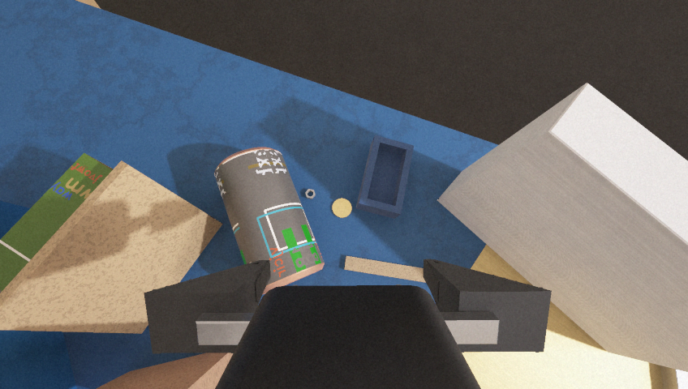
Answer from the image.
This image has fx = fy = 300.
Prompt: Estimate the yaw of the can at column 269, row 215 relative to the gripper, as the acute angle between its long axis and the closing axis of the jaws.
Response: approximately 68°

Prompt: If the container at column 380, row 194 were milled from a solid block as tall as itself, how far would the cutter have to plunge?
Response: approximately 0.017 m

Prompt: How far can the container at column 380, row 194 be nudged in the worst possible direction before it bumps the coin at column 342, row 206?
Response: approximately 0.004 m

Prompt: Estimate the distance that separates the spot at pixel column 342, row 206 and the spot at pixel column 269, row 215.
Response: approximately 0.096 m

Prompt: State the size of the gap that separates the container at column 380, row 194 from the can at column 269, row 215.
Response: approximately 0.055 m

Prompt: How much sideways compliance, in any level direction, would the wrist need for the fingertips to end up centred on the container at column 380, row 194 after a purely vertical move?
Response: approximately 0.117 m

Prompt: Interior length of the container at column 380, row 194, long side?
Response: approximately 0.065 m

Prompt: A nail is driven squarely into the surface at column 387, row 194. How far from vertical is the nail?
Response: approximately 0°

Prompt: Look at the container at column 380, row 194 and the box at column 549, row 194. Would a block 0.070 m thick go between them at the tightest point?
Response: nope

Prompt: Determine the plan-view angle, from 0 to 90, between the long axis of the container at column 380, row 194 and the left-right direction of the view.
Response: approximately 76°

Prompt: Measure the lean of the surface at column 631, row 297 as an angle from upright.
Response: approximately 0°

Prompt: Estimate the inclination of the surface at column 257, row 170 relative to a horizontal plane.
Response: approximately 12°

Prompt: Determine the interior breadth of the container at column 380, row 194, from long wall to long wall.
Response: approximately 0.030 m

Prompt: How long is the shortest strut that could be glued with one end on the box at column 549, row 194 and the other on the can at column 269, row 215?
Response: approximately 0.144 m

